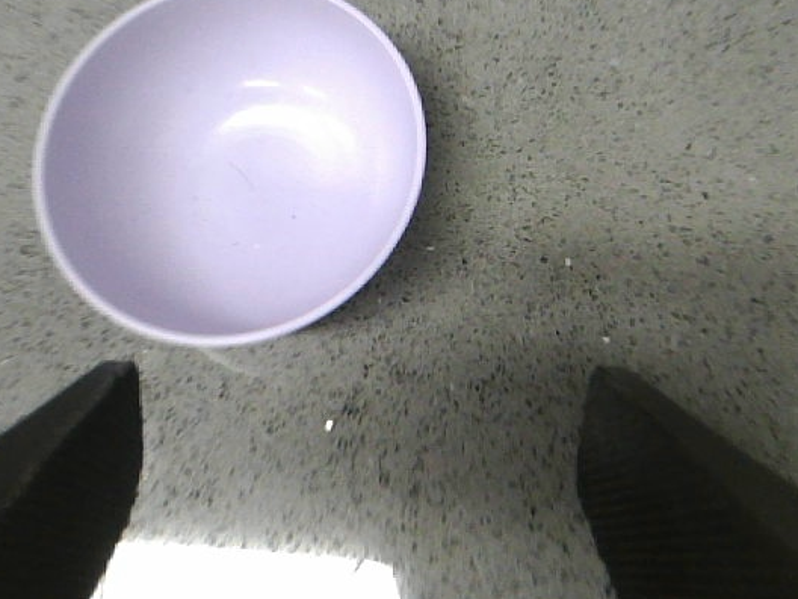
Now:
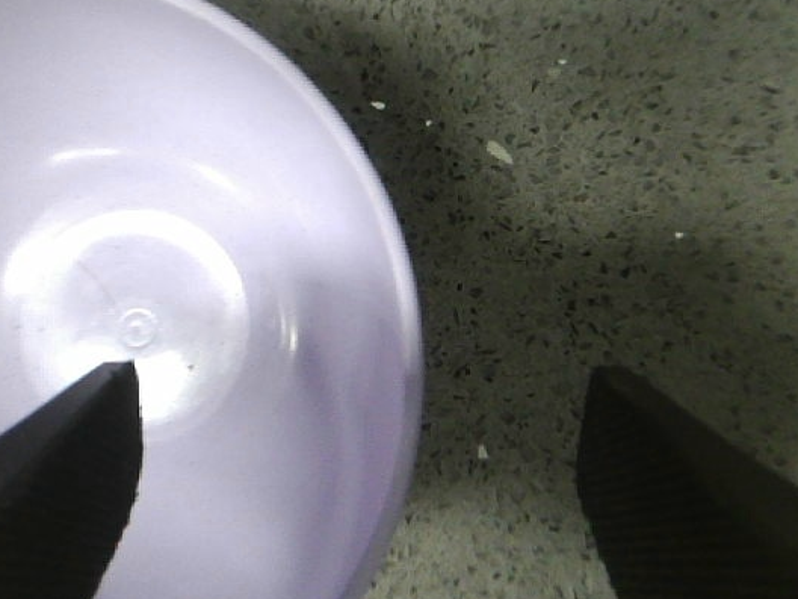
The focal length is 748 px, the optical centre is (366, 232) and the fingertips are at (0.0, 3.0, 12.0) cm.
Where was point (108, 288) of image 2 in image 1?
[249, 169]
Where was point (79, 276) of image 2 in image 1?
[233, 162]
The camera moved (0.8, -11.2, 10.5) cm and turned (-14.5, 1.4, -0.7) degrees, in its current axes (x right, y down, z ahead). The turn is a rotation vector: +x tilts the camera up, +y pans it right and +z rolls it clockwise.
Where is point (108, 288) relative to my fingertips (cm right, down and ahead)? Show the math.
Match in image 1: (249, 169)
Lens distortion: small
Without the rotation = (249, 169) rotated by (14.5, -1.4, 0.7) degrees = (225, -33)
Disparity in y = -33 - 288 = -321 px
Pixels from centre = -33 - 232 = -265 px
Depth = (focal length * move down - pixels from centre * move ahead) / disparity = (748 * (-11.2) - (-265) * 10.5) / (-321) = (-8377.6 - (-2782.5)) / (-321) = -5595.1 / (-321) = 17.4 cm
Right of the camera = (x - centre x) * depth / focal length = (108 - 366) * 17.4 / 748 = -6.0 cm
Down from the camera = (y - centre y) * depth / focal length = (288 - 232) * 17.4 / 748 = 1.3 cm
From the fingertips = (right, down, depth) - fingertips = (-6.0, 1.3, 17.4) - (0.0, 3.0, 12.0) = (-6.0, -1.7, 5.4) cm
Between the fingers? no
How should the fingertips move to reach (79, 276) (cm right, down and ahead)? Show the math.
Match in image 1: (233, 162)
Lens distortion: small
Without the rotation = (233, 162) rotated by (14.5, -1.4, 0.7) degrees = (208, -41)
Disparity in y = -41 - 276 = -317 px
Pixels from centre = -41 - 232 = -273 px
Depth = (focal length * move down - pixels from centre * move ahead) / disparity = (748 * (-11.2) - (-273) * 10.5) / (-317) = (-8377.6 - (-2866.5)) / (-317) = -5511.1 / (-317) = 17.4 cm
Right of the camera = (x - centre x) * depth / focal length = (79 - 366) * 17.4 / 748 = -6.7 cm
Down from the camera = (y - centre y) * depth / focal length = (276 - 232) * 17.4 / 748 = 1.0 cm
From the fingertips = (right, down, depth) - fingertips = (-6.7, 1.0, 17.4) - (0.0, 3.0, 12.0) = (-6.7, -2.0, 5.4) cm
Between the fingers? no
